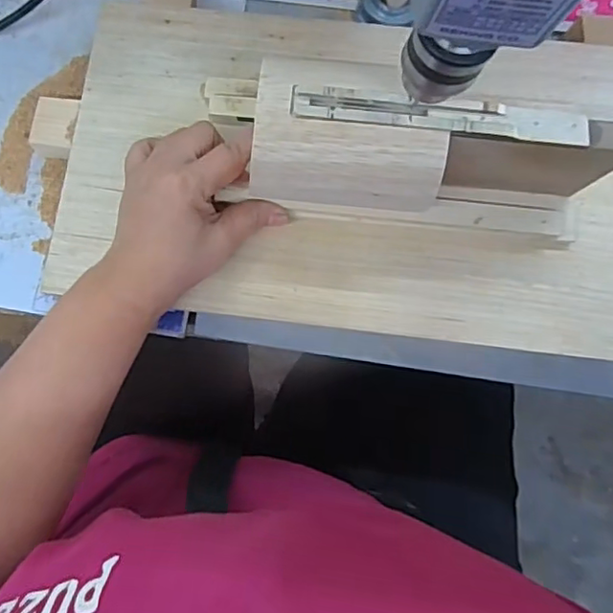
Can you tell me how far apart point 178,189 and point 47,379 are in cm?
11.6

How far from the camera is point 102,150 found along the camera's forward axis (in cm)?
36.5

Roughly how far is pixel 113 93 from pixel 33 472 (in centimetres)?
23.9

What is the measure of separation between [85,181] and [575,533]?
1013 mm

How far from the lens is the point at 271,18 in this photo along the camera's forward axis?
386 millimetres

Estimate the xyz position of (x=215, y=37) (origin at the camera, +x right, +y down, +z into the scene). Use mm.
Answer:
(-64, -190, 381)

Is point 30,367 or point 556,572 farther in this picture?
point 556,572

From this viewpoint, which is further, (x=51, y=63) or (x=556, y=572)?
(x=556, y=572)

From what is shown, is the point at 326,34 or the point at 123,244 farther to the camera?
the point at 326,34

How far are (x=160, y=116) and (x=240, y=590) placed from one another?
0.282 meters

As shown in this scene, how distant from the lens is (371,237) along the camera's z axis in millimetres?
370

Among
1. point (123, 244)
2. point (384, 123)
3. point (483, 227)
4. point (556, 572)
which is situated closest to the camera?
point (384, 123)

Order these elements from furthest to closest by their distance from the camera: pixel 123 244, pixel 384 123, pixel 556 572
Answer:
pixel 556 572 > pixel 123 244 > pixel 384 123

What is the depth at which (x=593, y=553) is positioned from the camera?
108.1cm

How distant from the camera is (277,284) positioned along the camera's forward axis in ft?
1.191

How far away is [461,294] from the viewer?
377 millimetres

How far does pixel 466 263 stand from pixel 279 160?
14.5 centimetres

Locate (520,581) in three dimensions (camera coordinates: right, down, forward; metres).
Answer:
(0.084, 0.107, 0.277)

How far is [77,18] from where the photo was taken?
0.401 meters

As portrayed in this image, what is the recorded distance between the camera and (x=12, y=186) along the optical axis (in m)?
0.384

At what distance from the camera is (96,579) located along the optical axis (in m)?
0.218

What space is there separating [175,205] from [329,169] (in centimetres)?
8.2

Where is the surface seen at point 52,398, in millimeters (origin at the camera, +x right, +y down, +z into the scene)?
(-126, 42, 288)
